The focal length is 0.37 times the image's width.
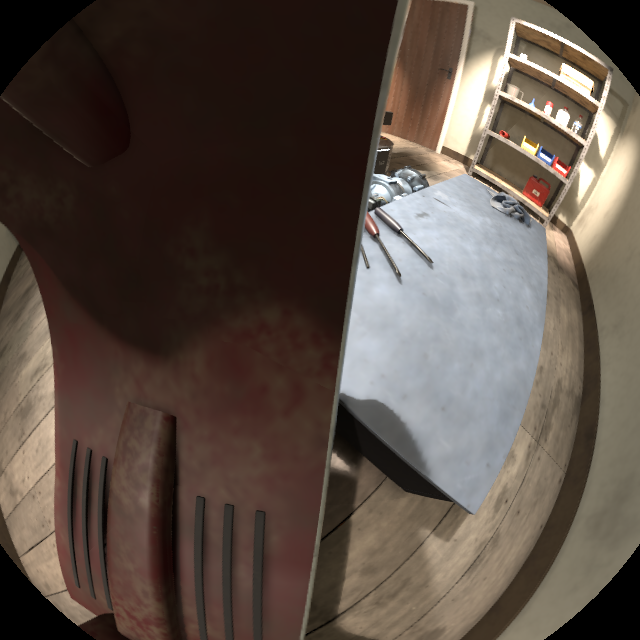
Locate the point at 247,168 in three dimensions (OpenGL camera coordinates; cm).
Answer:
(-5.3, 11.0, -14.2)

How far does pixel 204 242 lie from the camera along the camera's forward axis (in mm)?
201

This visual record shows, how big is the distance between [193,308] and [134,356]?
0.451 feet

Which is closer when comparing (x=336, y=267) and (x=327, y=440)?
(x=336, y=267)

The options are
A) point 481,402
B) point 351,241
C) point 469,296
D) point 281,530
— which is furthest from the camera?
point 469,296

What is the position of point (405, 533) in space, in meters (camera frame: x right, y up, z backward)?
(0.184, -0.460, -0.335)

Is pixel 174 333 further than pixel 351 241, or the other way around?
pixel 174 333

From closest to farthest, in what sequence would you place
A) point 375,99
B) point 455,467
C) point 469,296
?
1. point 375,99
2. point 455,467
3. point 469,296

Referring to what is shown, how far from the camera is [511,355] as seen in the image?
0.313 metres

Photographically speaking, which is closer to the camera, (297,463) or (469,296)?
(297,463)

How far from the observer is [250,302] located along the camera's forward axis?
0.224 metres

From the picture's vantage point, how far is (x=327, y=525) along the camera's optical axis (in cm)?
35.1

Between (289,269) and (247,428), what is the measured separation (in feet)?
0.604

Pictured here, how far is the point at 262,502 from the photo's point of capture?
8.37 inches

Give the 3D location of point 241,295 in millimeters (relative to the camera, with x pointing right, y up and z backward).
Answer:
(-78, 24, -224)

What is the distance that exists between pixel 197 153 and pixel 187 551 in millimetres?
444

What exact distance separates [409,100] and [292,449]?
3.181 m

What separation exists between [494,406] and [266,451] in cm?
32.1

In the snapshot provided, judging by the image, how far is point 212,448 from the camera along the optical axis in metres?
0.240

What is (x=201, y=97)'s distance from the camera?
3.48 inches

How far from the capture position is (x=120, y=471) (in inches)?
7.06

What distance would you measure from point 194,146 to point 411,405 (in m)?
0.350

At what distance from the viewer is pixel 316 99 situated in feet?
0.283
